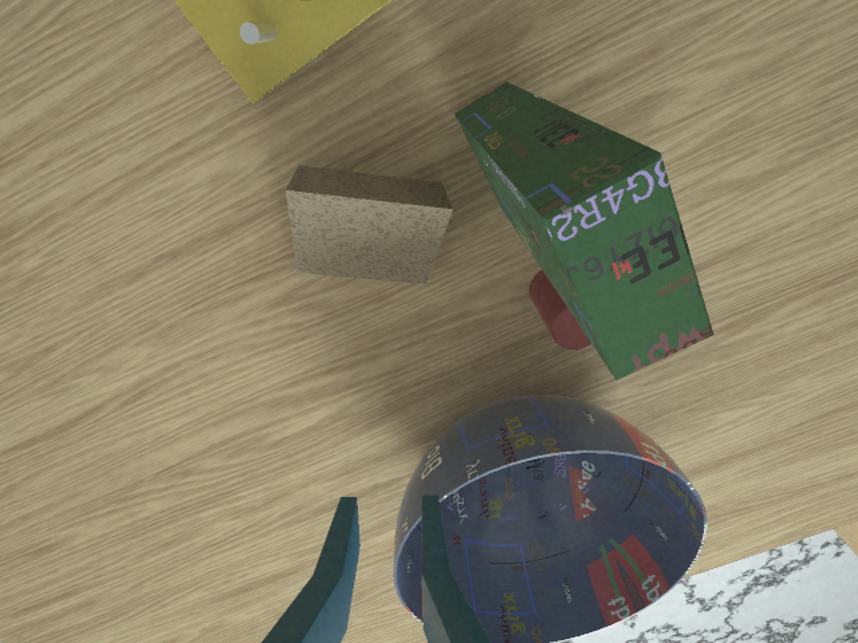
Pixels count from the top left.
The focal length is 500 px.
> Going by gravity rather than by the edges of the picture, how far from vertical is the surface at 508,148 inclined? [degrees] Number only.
0
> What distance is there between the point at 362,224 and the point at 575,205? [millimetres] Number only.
124
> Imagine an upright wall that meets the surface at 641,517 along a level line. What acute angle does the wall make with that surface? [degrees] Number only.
22
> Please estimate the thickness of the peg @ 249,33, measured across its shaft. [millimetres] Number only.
6
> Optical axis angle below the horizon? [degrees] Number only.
59
